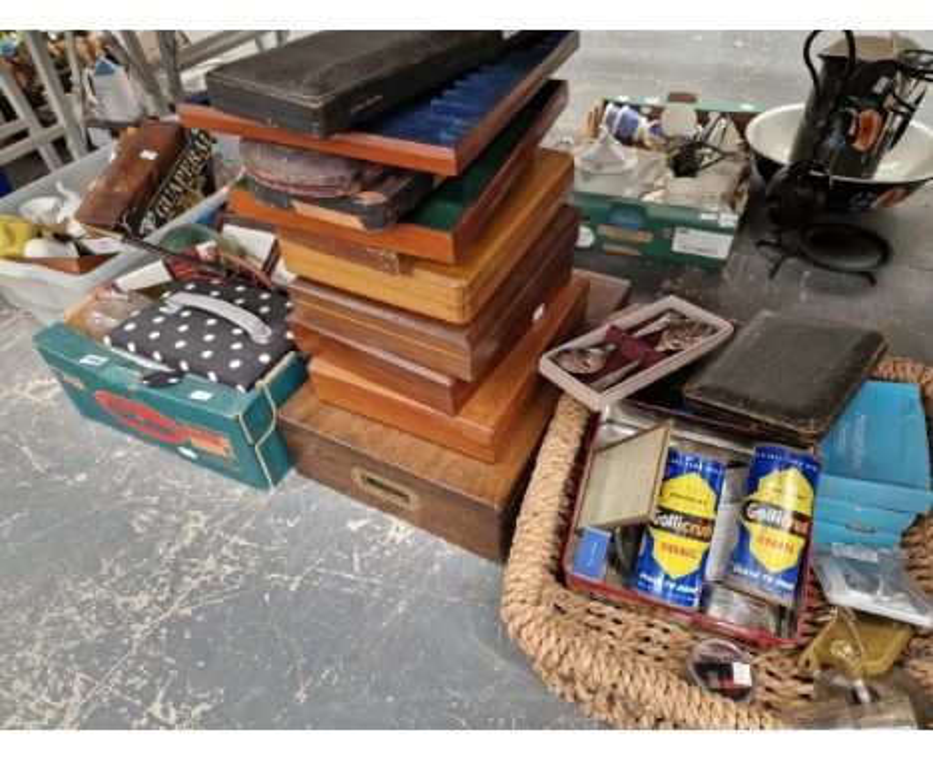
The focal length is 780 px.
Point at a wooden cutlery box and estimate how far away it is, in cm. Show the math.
Position in the image: (439, 334)
Edge pixels: (300, 344), (569, 280)
Span in pixels = √((569 − 300)² + (344 − 280)²) = 277 px
Real span ≈ 31.4 cm
Depth = focal length × real span ÷ span in pixels = 780 × 31.4 ÷ 277 = 88.4 cm
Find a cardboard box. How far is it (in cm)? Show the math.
Position in the image: (178, 405)
Edge pixels: (32, 340), (284, 443)
Span in pixels = √((284 − 32)² + (443 − 340)²) = 272 px
Real span ≈ 36.9 cm
Depth = focal length × real span ÷ span in pixels = 780 × 36.9 ÷ 272 = 105.8 cm
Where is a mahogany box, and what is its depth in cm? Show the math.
Position in the image: (475, 264)
Edge pixels: (296, 274), (569, 192)
Span in pixels = √((569 − 296)² + (274 − 192)²) = 285 px
Real span ≈ 30.6 cm
Depth = focal length × real span ÷ span in pixels = 780 × 30.6 ÷ 285 = 83.7 cm
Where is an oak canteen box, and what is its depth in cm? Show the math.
Position in the image: (417, 471)
Edge pixels: (286, 437), (521, 495)
Span in pixels = √((521 − 286)² + (495 − 437)²) = 242 px
Real span ≈ 30.3 cm
Depth = focal length × real span ÷ span in pixels = 780 × 30.3 ÷ 242 = 97.7 cm
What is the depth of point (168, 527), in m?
1.061
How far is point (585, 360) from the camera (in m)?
0.958
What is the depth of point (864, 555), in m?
0.844
